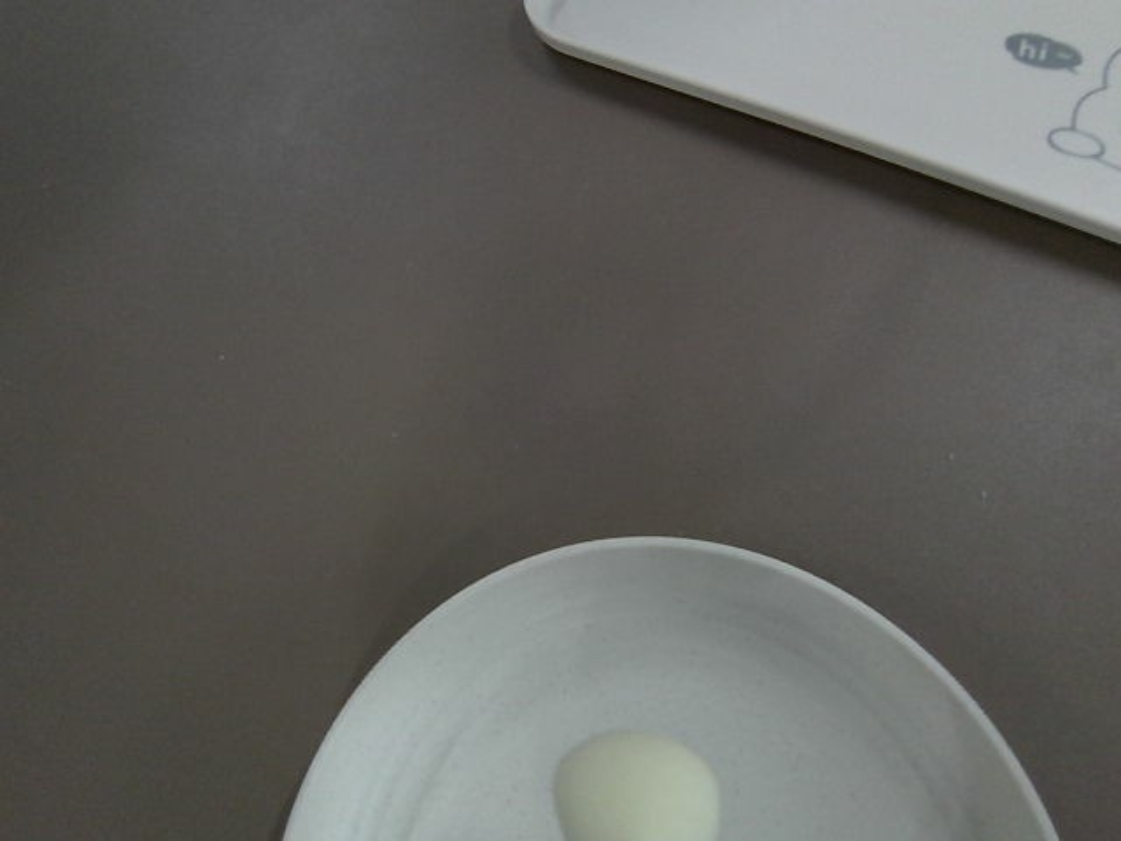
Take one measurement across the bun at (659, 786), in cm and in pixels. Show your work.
Physical size ≈ 4.4 cm
Edge pixels: (554, 786), (717, 786)
Size in the image = 717 - 554 = 163 px
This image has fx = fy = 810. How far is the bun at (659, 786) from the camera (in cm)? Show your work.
Depth = focal length · physical size / size in the image = 810 · 4.4 / 163 = 21.9 cm
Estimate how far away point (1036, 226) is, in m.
0.272
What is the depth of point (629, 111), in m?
0.312
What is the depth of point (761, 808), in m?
0.211
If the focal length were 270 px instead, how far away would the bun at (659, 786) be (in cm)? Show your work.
Depth = focal length · physical size / size in the image = 270 · 4.4 / 163 = 7.3 cm
